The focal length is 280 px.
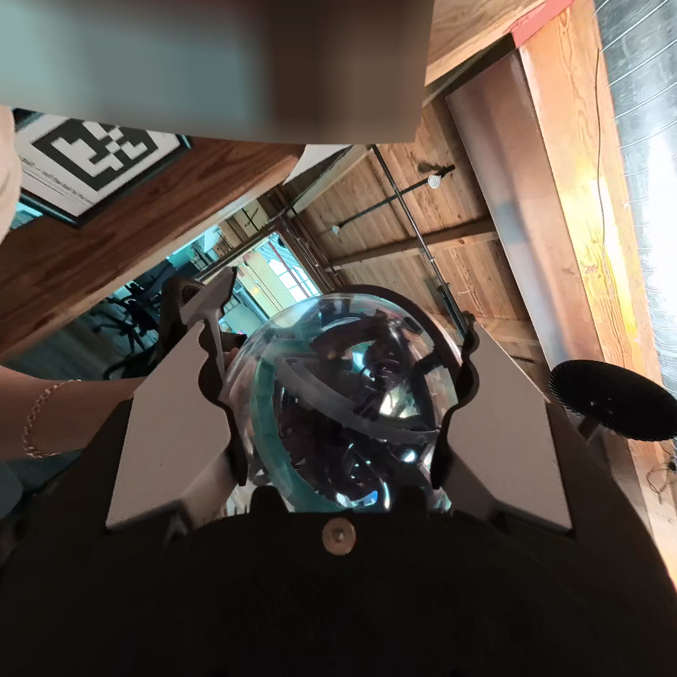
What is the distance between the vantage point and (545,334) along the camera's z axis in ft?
7.660

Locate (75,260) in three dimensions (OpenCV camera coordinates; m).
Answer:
(-0.594, -0.177, 0.642)

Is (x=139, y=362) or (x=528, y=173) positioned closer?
(x=139, y=362)

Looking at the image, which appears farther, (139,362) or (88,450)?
(139,362)

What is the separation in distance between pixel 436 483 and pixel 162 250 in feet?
2.847

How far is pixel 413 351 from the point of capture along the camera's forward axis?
0.538 feet

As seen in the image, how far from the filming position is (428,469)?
0.147 metres

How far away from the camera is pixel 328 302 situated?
0.601 feet

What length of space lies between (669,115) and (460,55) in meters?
0.786

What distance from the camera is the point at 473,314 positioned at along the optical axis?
3664 mm

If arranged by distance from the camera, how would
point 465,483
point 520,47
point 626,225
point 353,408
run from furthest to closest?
point 626,225, point 520,47, point 353,408, point 465,483

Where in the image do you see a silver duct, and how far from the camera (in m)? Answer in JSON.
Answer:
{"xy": [645, 146], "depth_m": 1.120}

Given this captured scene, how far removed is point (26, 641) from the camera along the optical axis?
41mm

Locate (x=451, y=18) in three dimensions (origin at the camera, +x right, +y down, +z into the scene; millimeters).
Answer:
(388, -1098, 976)

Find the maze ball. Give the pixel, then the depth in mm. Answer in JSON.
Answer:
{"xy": [329, 384], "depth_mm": 158}

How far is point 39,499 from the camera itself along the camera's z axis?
1047mm

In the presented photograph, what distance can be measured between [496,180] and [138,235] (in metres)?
2.062

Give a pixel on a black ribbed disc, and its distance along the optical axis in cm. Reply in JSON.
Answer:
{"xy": [615, 399], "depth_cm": 106.0}

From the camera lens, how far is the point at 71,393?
9.81 inches

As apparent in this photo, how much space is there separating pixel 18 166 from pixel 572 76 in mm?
2017

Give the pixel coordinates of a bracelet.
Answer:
(29, 425)
